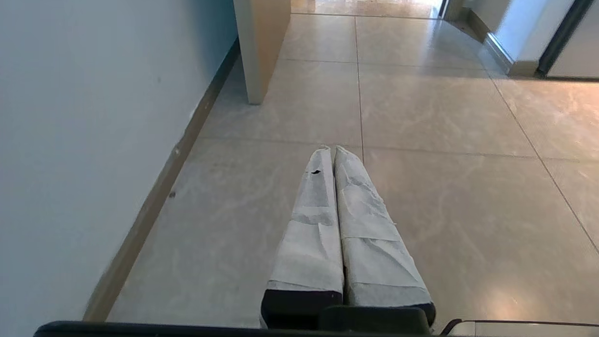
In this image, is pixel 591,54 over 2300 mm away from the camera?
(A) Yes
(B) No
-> (B)
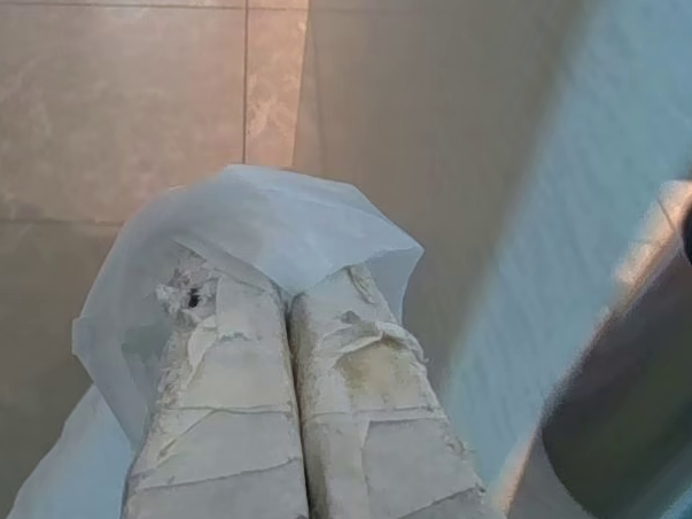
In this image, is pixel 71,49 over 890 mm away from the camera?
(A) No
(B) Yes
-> (B)
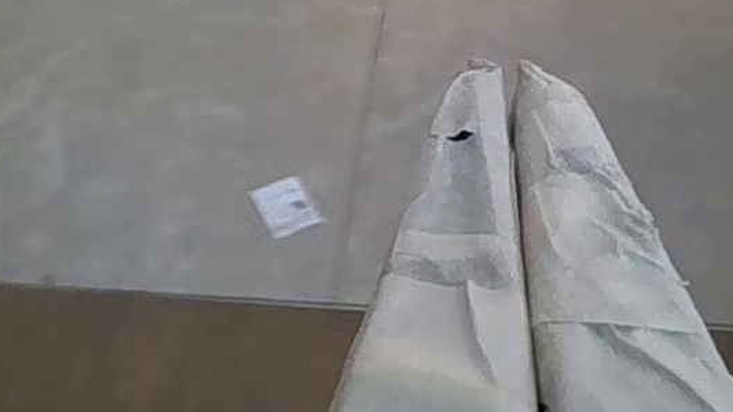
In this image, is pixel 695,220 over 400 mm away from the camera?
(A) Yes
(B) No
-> (A)
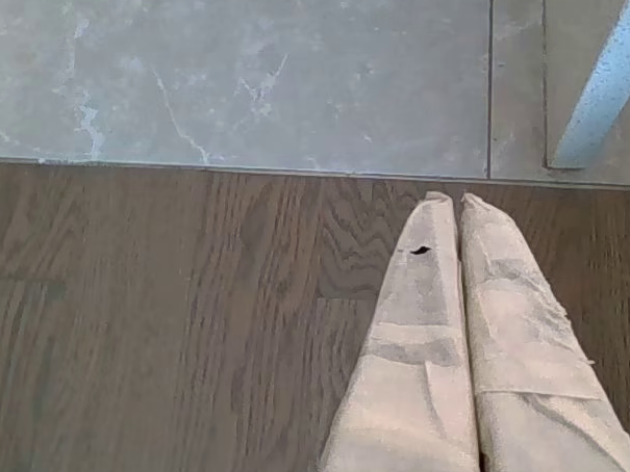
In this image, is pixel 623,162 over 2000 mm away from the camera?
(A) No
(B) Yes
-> (A)
